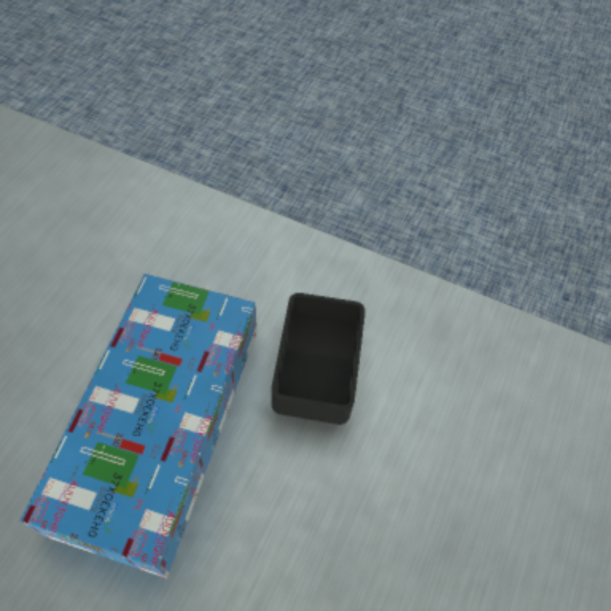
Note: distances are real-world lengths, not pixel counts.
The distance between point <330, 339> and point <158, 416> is 11.8 centimeters.
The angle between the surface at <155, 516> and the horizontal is 0°.
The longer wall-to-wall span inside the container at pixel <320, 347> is 6.5 centimeters.
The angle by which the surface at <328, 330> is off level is 0°.
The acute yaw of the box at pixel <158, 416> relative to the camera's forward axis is 11°.
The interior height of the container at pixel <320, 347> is 2.0 centimeters.
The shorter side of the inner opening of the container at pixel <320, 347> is 4.1 centimeters.
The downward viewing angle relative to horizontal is 58°.
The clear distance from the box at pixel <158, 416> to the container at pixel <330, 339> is 1.7 centimeters.
